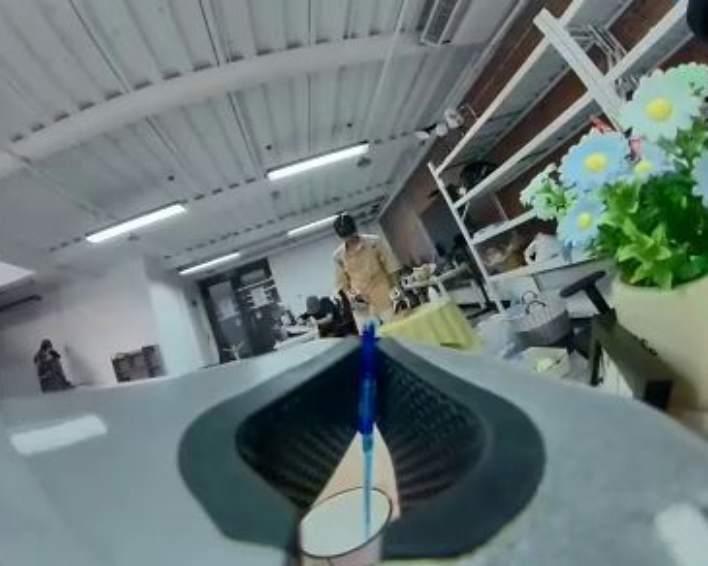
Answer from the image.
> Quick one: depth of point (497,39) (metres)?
1.76 meters
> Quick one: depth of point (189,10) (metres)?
1.14 meters
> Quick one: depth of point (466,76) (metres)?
2.37 meters
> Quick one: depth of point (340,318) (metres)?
3.84 meters
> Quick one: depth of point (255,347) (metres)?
5.34 meters
